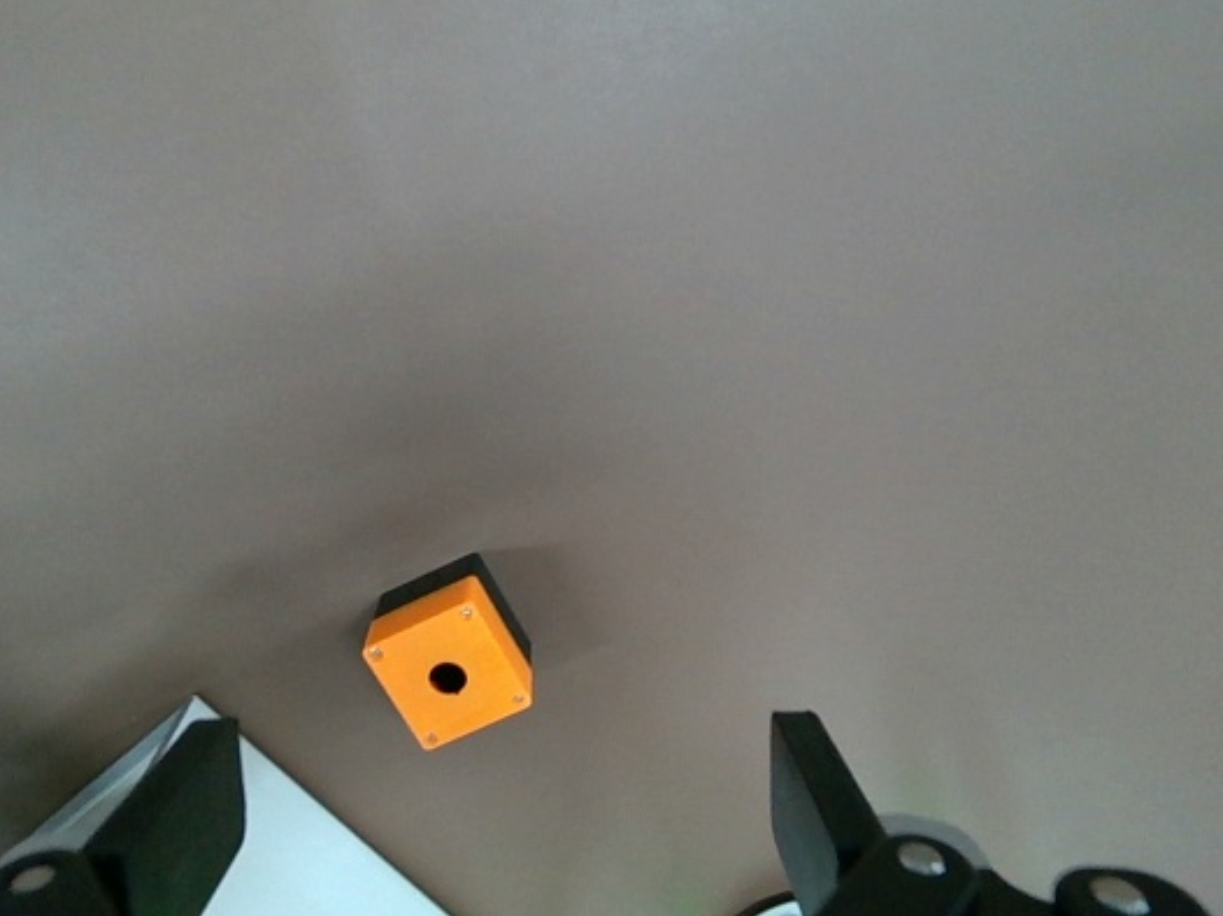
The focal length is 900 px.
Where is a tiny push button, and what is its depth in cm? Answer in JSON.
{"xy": [445, 647], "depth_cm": 51.1}
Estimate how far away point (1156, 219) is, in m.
0.514
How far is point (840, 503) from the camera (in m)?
0.561
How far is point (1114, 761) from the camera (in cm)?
62.9
